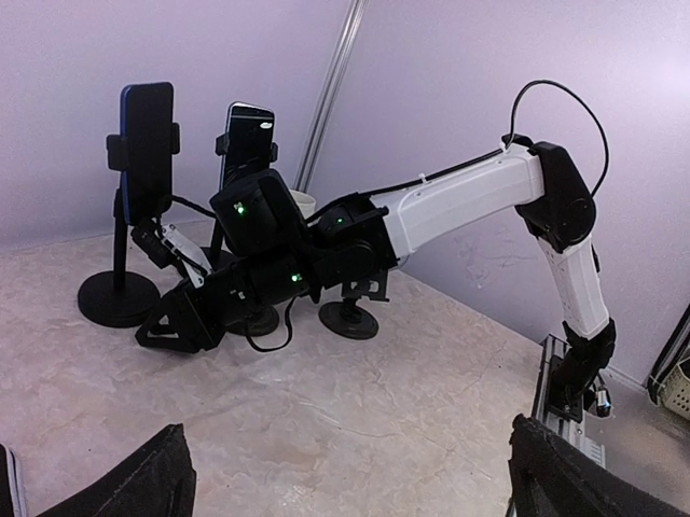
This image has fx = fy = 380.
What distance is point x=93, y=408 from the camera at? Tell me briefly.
279 mm from the camera.
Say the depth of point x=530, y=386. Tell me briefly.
Looks like 553 mm.
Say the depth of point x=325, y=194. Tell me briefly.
Roughly 1015 mm.
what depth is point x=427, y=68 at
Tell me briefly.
Around 805 mm.
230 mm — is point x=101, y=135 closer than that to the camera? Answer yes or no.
No
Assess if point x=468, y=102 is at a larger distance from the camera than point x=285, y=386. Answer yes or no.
Yes
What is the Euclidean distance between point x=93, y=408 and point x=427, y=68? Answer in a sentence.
I'd say 895 mm.
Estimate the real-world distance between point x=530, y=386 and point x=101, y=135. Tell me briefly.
815 mm or so.
